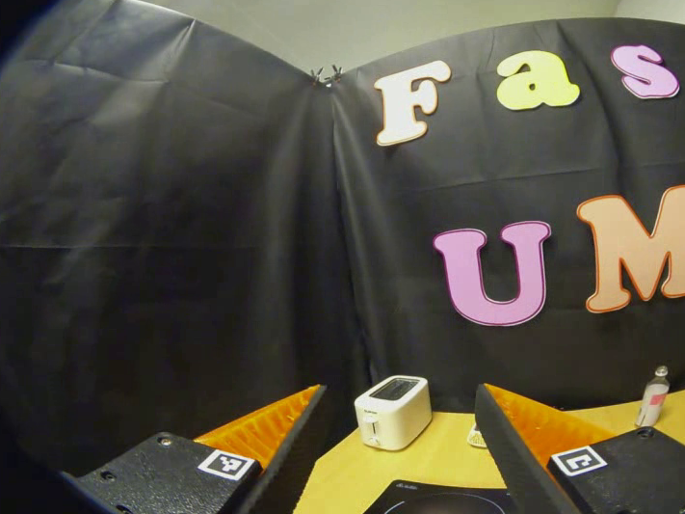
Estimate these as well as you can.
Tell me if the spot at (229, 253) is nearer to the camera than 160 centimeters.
Yes
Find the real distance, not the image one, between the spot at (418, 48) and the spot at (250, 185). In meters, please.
They're about 0.878 meters apart.
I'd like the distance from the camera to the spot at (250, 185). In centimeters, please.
77.2 centimeters.
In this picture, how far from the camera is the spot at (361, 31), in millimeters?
Close to 1119 millimeters.
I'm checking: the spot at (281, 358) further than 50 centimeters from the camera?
Yes
